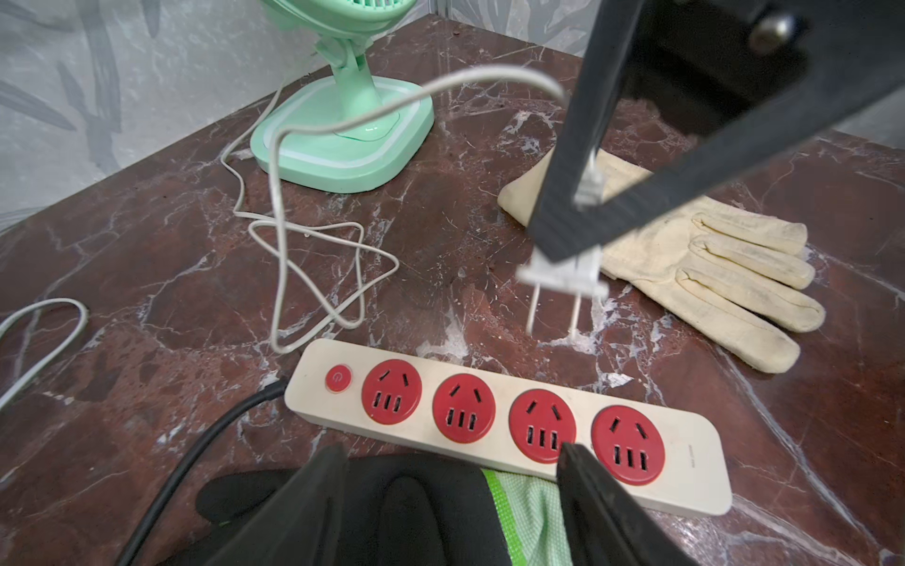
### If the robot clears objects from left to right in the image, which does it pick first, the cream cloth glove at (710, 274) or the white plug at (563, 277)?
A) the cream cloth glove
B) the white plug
B

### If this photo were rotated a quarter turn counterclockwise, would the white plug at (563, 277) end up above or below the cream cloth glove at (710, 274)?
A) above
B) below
B

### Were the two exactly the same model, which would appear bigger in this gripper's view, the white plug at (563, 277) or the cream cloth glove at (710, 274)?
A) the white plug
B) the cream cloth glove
A

